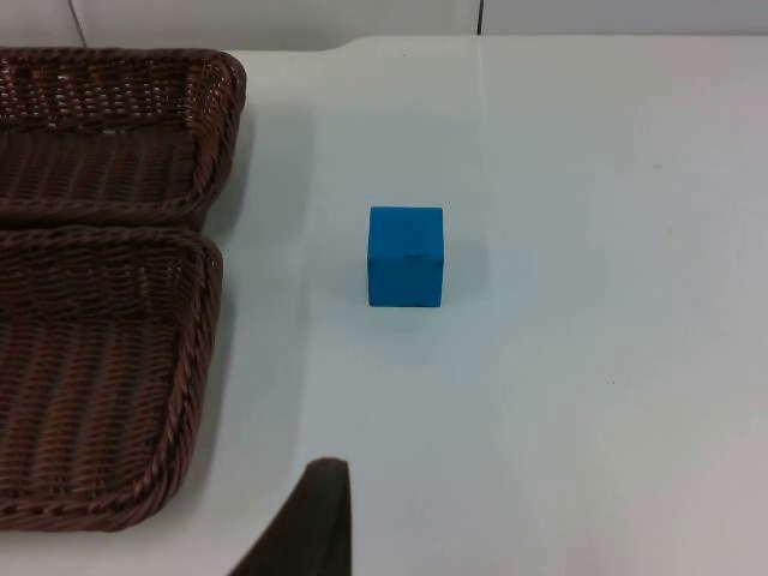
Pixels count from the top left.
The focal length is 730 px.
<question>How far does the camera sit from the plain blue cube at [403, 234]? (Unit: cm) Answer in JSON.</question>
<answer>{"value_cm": 47.5}</answer>
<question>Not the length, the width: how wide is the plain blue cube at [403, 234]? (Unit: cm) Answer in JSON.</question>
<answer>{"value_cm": 4.8}</answer>
